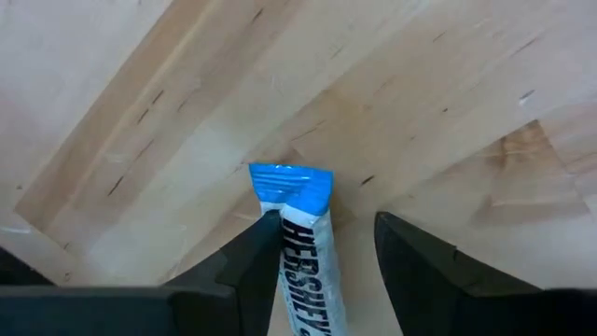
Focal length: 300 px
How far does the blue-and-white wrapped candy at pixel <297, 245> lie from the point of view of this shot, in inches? 3.9 in.
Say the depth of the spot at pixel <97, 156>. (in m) 0.112 m.
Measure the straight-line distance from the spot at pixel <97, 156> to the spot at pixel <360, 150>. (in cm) 9.7 cm.
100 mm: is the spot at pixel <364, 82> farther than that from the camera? No.
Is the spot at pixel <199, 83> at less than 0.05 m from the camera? No.
